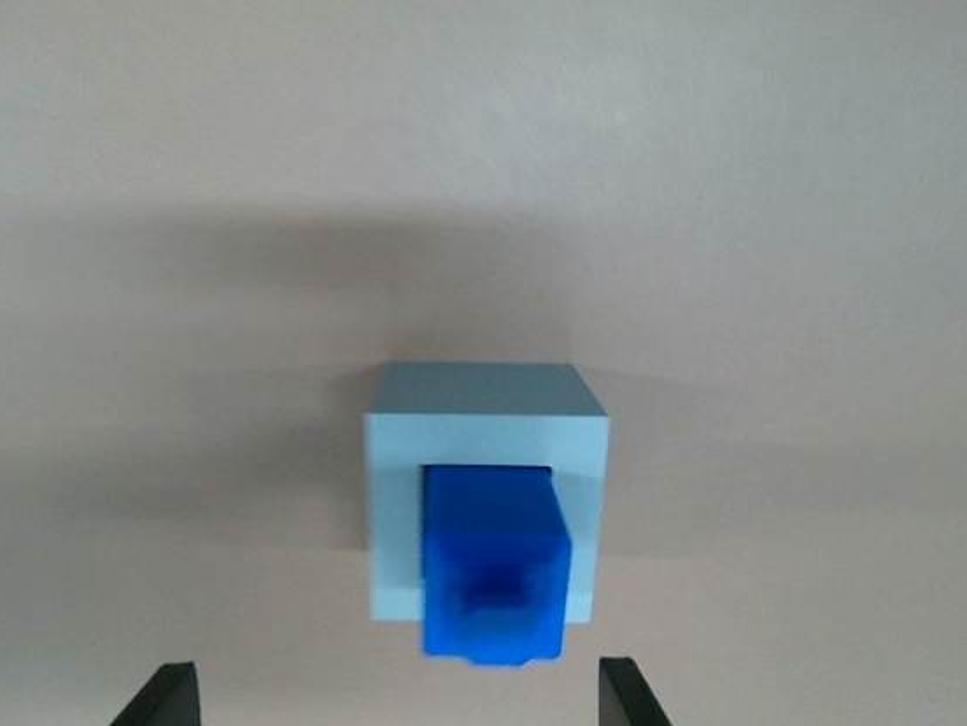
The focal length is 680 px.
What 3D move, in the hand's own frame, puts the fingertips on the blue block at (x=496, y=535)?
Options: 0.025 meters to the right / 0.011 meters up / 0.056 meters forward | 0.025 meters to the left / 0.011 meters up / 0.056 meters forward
0.025 meters to the right / 0.011 meters up / 0.056 meters forward
